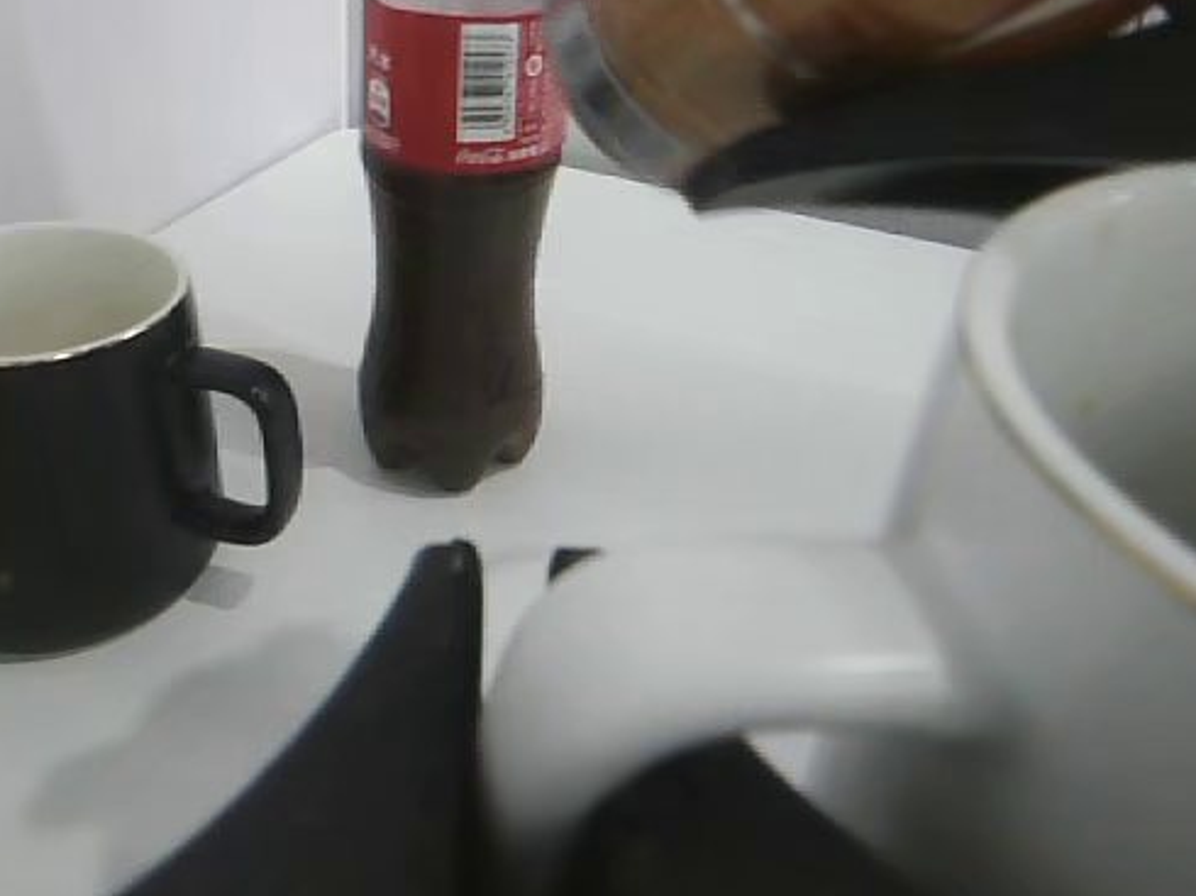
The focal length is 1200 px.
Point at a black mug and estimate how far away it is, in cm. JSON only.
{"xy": [32, 438], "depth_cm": 29.5}
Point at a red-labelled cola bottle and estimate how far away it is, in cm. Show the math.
Location: (455, 206)
Edges: (361, 128), (564, 129)
Size in pixels = sqrt((564 - 361)^2 + (129 - 128)^2) = 203 px
Real size: about 6.0 cm
Depth = focal length * real size / size in pixels = 1200 * 6.0 / 203 = 35.5 cm
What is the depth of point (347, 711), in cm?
8.6
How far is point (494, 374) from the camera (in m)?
0.383
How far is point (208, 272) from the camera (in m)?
0.523
